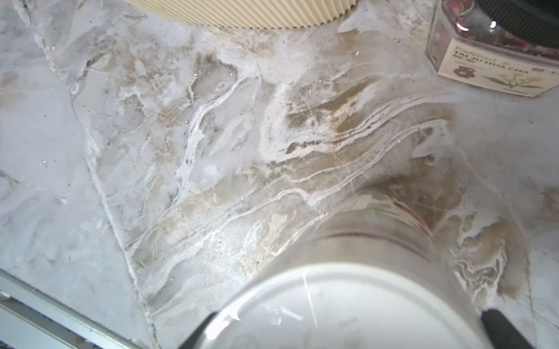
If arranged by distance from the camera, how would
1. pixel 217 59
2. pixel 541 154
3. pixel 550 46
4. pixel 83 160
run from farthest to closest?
pixel 83 160
pixel 217 59
pixel 541 154
pixel 550 46

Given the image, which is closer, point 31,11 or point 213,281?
point 213,281

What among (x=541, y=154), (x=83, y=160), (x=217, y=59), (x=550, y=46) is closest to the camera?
(x=550, y=46)

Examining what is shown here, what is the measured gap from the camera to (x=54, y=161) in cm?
30.0

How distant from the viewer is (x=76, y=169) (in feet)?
0.97

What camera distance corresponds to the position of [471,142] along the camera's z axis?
0.652 feet

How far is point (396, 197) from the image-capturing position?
21.8cm

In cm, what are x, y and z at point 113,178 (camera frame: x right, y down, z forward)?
(-11.5, 0.0, 28.5)

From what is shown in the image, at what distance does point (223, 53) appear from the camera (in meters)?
0.25

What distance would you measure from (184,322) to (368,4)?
23.9cm

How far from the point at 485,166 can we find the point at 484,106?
36 mm

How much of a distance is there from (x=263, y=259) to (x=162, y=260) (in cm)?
7.4

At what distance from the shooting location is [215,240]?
260 mm

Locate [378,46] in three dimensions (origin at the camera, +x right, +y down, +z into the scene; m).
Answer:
(0.066, -0.080, 0.217)

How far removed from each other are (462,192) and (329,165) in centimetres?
8.8

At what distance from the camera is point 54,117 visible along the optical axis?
0.984 feet

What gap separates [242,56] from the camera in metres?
0.25

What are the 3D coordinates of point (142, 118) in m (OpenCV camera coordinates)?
(-0.095, -0.039, 0.276)

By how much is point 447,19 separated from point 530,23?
0.133ft

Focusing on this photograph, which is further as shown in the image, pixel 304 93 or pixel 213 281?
pixel 213 281

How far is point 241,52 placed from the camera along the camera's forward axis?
0.25 meters

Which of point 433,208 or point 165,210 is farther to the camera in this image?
point 165,210

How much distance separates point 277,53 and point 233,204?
10.2cm
